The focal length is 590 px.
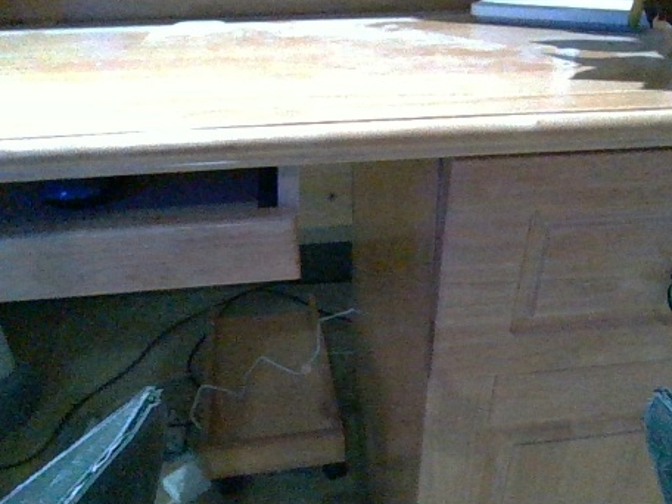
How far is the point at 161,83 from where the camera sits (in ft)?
1.558

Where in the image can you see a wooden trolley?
(271, 391)

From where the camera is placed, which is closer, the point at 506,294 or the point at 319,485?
the point at 506,294

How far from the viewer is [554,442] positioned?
1.755 ft

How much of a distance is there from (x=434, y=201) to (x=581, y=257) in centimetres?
12.0

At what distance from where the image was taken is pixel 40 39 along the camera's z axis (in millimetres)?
677

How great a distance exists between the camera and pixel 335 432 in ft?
3.221

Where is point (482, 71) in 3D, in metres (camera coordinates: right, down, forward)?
(0.123, -0.151, 0.494)

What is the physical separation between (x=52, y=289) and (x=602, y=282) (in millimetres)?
389

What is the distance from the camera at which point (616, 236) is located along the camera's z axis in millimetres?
423

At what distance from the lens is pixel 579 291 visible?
1.460 feet

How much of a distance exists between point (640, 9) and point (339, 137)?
45.1 centimetres

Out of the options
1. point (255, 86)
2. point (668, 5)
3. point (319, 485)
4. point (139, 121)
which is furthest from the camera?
point (319, 485)

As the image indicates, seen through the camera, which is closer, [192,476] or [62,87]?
[62,87]

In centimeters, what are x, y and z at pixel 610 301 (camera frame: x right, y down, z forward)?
(21.6, 3.9, 45.3)

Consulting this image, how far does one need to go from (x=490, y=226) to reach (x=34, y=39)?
1.859ft

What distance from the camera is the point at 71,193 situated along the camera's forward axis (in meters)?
0.370

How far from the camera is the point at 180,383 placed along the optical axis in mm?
1236
